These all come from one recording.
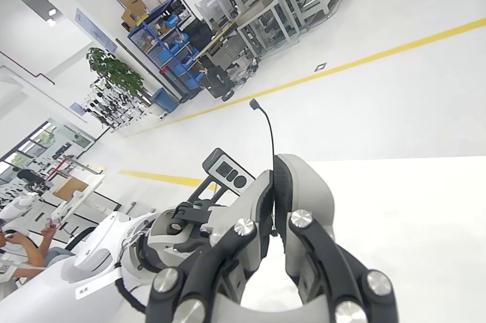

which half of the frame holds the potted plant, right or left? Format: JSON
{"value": "left"}
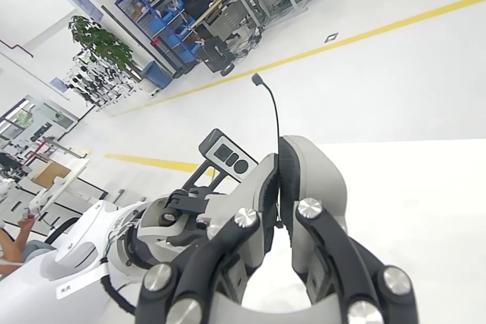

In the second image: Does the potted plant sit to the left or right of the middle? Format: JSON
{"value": "left"}
